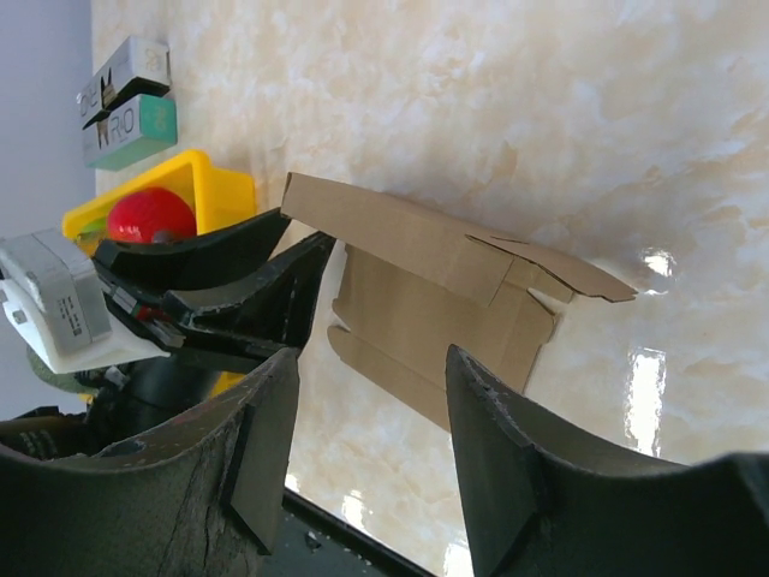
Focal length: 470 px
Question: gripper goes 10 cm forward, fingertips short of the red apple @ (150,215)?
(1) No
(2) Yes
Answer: (2)

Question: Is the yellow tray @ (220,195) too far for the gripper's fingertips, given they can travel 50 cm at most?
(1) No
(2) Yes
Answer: (1)

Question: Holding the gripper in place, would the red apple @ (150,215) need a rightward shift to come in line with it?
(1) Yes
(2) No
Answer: (1)

